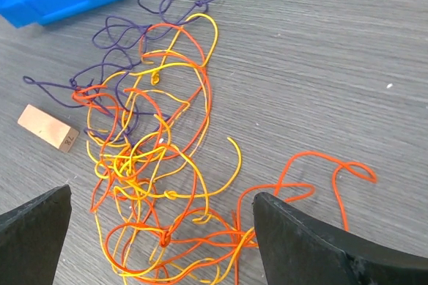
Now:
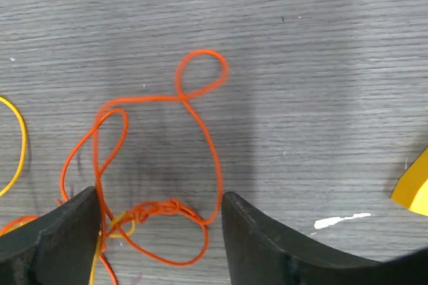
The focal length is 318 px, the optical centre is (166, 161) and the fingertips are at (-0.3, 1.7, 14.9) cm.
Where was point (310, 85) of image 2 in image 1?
out of view
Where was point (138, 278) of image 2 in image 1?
out of view
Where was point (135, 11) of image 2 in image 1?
[356, 131]
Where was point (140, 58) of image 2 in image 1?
[343, 158]
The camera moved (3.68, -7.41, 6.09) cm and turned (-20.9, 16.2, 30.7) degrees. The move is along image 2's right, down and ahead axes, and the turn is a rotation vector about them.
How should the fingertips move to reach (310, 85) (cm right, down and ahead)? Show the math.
Same point in image 1: out of view, so can't triangulate
Estimated depth ≈ 14.1 cm
Right of the camera = (x - centre x) × depth / focal length = (310 - 166) × 14.1 / 318 = 6.4 cm
Down from the camera = (y - centre y) × depth / focal length = (85 - 161) × 14.1 / 318 = -3.4 cm
Offset = (right, down, depth) - fingertips = (6.4, -3.4, 14.1) - (-0.3, 1.7, 14.9) = (6.7, -5.1, -0.8) cm
Between the fingers? no
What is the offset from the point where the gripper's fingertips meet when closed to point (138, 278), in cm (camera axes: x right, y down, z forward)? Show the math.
Same point in image 1: out of view, so can't triangulate
Estimated depth ≈ 17.5 cm
Right of the camera = (x - centre x) × depth / focal length = (138 - 166) × 17.5 / 318 = -1.5 cm
Down from the camera = (y - centre y) × depth / focal length = (278 - 161) × 17.5 / 318 = 6.4 cm
Offset = (right, down, depth) - fingertips = (-1.5, 6.4, 17.5) - (-0.3, 1.7, 14.9) = (-1.2, 4.7, 2.6) cm
Between the fingers? no
